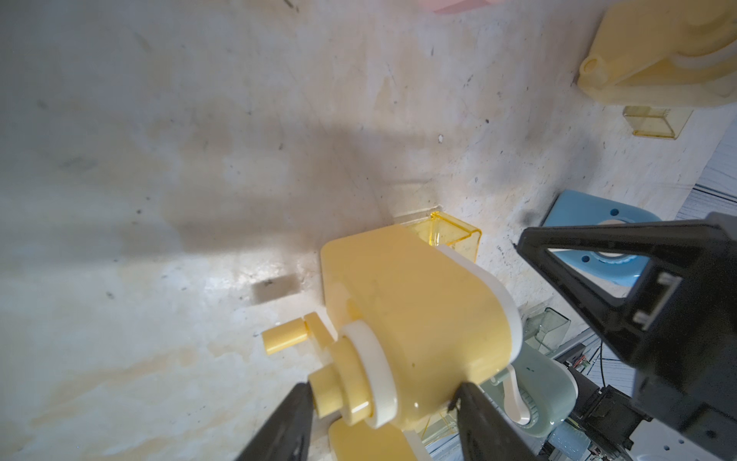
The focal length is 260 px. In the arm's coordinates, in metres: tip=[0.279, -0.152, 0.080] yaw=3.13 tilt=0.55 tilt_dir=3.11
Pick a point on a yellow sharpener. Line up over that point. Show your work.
Yellow sharpener: at (415, 303)
Where the gripper would land: (373, 383)
Gap right in the picture ≈ 0.021 m
Gap up in the picture ≈ 0.023 m
Picture right, in the arm's axes = (cos(yaw), sin(yaw)) = (cos(3.13), sin(3.13)) = (-1.000, 0.012)
Picture up, in the arm's axes = (-sin(yaw), cos(yaw)) = (-0.012, -1.000)
Move = gap right × picture right + gap up × picture up = 0.021 × (-1.000, 0.012) + 0.023 × (-0.012, -1.000) = (-0.021, -0.023) m
Target = tip + move = (0.279, -0.152) + (-0.021, -0.023) = (0.258, -0.175) m
Distance to move = √((-0.021)² + (-0.023)²) = 0.031 m
Lined up before the move (within 0.02 m)? 0.031 ≥ 0.02, so no
